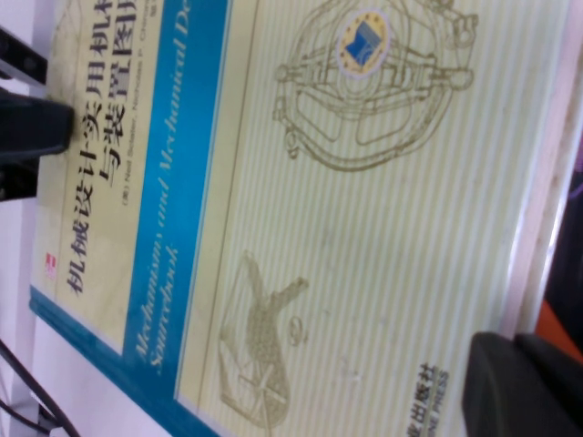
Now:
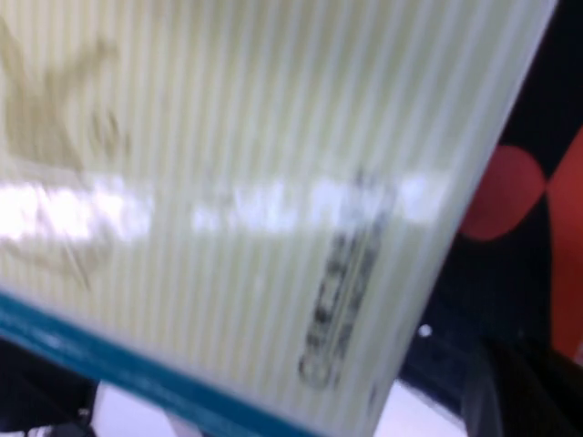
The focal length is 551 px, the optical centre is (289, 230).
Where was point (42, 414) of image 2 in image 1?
out of view
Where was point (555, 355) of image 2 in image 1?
on the gripper
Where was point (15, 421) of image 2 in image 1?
out of view
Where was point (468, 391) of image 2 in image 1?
on the gripper
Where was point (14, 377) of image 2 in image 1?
out of view
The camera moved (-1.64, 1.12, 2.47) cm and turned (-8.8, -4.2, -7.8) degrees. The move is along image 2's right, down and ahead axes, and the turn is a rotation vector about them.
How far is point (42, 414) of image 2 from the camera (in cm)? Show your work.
Same point in image 1: out of view, so can't triangulate
Depth ≈ 46.0 cm
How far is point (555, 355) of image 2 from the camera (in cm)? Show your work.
Same point in image 1: it moves with the camera, so can't triangulate
Depth ≈ 10.5 cm
